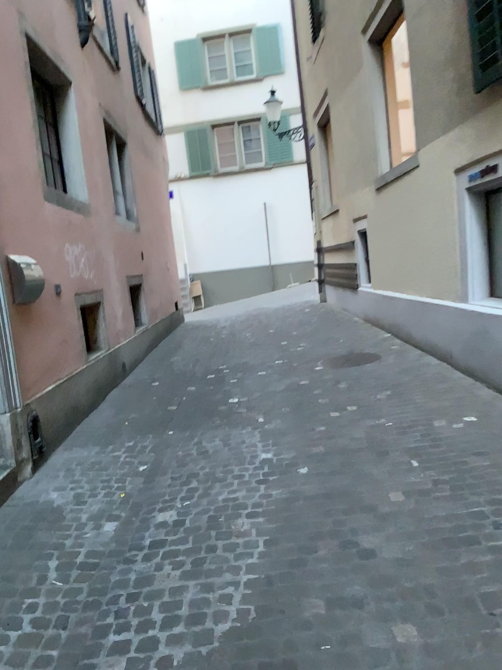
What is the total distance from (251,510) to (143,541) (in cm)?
58

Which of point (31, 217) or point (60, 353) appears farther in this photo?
point (60, 353)

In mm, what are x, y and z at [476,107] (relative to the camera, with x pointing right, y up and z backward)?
(1742, 1697, -4285)

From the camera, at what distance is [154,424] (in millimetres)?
4777

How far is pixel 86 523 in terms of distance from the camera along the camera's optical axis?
3025 millimetres

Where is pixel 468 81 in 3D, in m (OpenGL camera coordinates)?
(1.67, 1.88, -4.25)

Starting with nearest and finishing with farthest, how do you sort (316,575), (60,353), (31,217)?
(316,575)
(31,217)
(60,353)

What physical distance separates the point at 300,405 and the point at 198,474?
1.43 m

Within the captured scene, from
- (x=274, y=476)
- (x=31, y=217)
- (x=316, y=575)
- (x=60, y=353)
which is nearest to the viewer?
(x=316, y=575)

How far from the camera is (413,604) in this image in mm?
2100

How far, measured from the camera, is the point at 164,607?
2.28m

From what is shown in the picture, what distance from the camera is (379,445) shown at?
366cm

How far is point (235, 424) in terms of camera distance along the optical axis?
4.53 metres

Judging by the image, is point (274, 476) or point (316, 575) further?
point (274, 476)

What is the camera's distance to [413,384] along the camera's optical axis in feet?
16.4

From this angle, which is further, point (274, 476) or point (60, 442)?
point (60, 442)

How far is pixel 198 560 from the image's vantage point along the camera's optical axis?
258 cm

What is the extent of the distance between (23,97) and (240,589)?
12.7 feet

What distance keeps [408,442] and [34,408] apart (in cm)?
252

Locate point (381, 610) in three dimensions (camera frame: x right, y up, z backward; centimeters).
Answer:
(50, -106, -210)

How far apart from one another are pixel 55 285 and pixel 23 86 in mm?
1572

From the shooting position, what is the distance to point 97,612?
7.54ft

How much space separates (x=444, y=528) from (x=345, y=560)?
51cm
